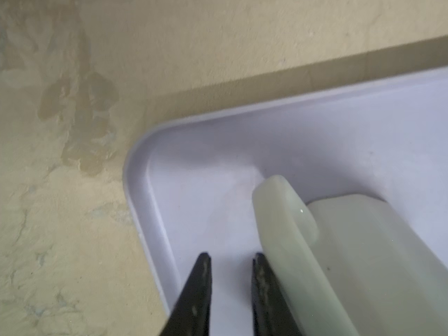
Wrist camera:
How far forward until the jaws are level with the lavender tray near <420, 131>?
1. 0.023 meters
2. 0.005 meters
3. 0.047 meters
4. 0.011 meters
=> 3. 0.047 meters
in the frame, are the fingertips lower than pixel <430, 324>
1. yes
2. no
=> 2. no
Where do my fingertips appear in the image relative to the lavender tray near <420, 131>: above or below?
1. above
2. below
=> 2. below
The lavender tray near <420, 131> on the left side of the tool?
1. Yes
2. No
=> 2. No
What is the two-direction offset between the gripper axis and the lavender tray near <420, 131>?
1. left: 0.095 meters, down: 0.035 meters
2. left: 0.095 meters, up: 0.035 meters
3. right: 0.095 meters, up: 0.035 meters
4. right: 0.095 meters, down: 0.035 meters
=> 3. right: 0.095 meters, up: 0.035 meters
